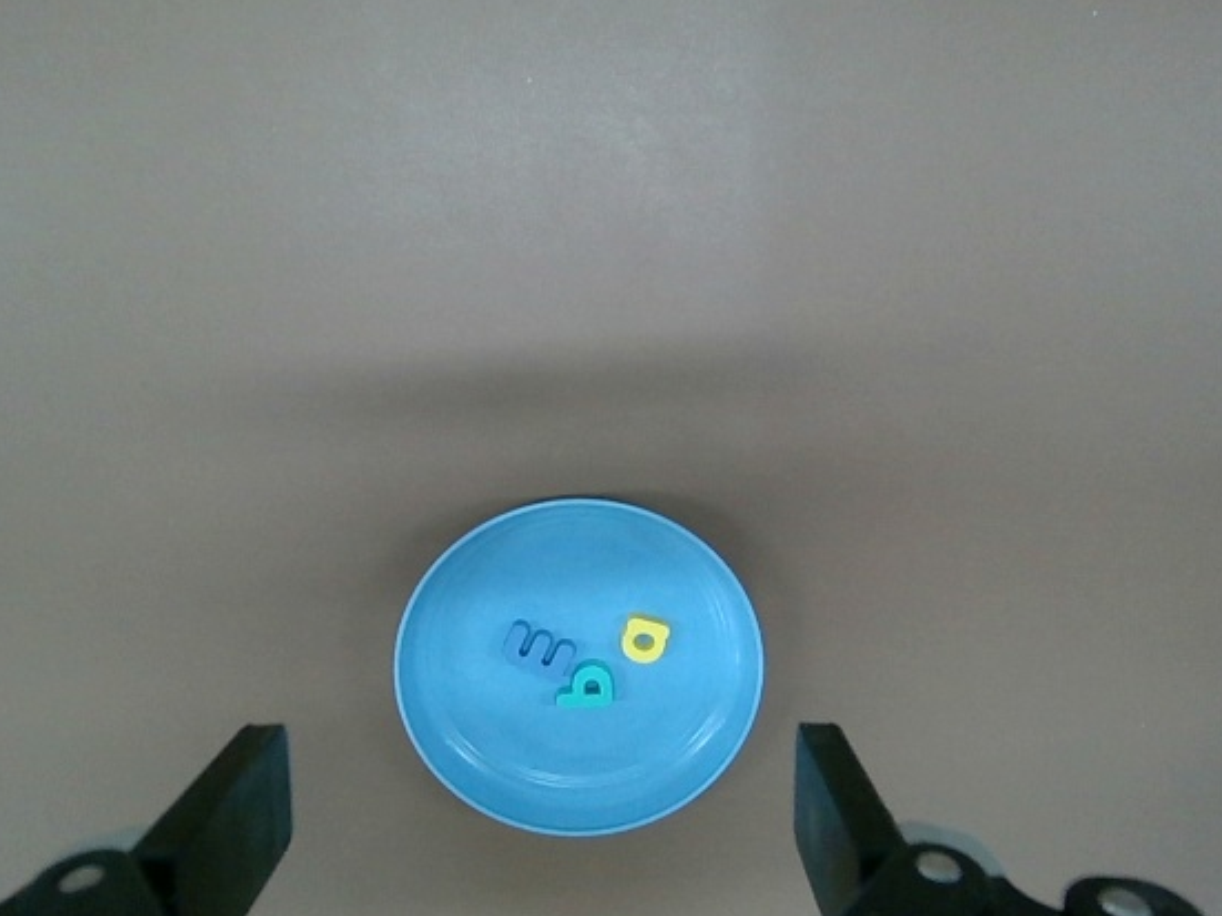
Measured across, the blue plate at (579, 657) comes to 19.7cm.
